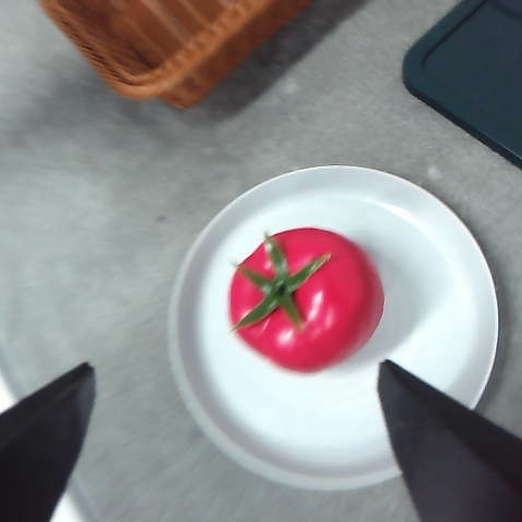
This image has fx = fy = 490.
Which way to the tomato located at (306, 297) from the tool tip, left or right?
Right

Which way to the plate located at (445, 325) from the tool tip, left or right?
Right

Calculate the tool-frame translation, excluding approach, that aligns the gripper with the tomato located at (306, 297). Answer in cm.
3.4cm right, 3.3cm down

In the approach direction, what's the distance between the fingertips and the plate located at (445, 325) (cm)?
13.7cm

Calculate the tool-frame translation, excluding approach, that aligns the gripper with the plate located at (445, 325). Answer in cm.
11.6cm right, 6.1cm down

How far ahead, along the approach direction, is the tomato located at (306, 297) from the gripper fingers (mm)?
116mm

